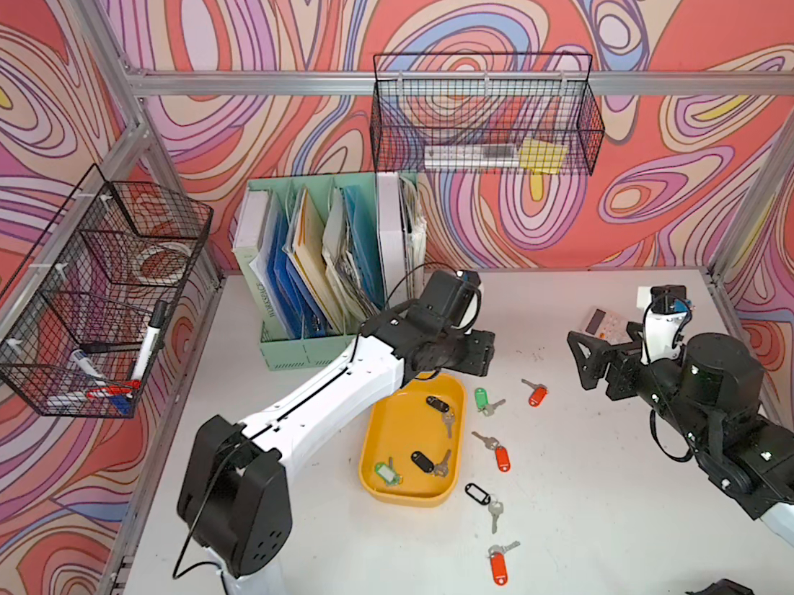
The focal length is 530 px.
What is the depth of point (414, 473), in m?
0.918
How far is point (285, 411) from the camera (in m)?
0.498
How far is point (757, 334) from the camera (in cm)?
112.5
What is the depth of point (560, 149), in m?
0.920
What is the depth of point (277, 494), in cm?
45.9
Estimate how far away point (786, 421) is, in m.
1.032
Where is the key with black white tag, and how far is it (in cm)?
(472, 489), 90.2 cm
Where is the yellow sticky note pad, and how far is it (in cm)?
(536, 154), 93.1 cm
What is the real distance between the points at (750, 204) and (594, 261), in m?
0.338
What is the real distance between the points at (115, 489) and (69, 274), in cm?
38.1
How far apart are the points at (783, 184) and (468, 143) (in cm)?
62.7
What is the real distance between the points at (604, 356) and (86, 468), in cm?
80.4
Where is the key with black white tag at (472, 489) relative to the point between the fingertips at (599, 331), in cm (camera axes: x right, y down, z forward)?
-16.3, 27.3, 18.3
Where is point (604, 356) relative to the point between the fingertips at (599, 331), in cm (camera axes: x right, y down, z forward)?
-2.2, 2.8, -9.4
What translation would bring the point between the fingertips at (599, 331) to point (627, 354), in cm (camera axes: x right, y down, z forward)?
0.1, 2.5, -10.4
